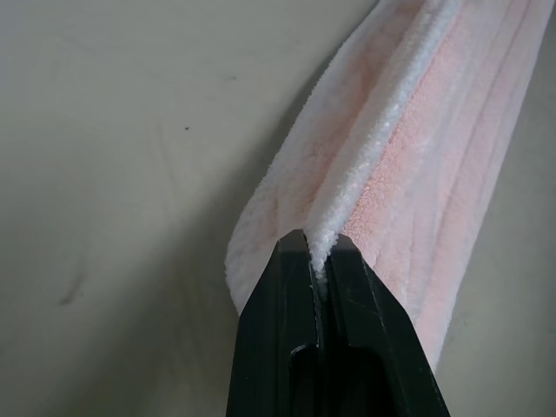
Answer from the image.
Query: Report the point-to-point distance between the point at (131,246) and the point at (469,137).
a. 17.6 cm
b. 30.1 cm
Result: a. 17.6 cm
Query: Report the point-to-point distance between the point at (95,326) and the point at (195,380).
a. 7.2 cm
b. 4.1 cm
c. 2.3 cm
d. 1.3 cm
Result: b. 4.1 cm
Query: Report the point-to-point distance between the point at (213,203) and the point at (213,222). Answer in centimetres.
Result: 0.9 cm
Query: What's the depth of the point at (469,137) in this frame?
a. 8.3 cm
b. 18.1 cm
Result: b. 18.1 cm
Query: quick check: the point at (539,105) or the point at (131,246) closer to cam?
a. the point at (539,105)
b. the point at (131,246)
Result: b. the point at (131,246)
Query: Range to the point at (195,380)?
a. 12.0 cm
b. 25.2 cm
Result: a. 12.0 cm
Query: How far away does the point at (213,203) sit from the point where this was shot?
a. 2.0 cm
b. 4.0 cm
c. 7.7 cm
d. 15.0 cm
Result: d. 15.0 cm
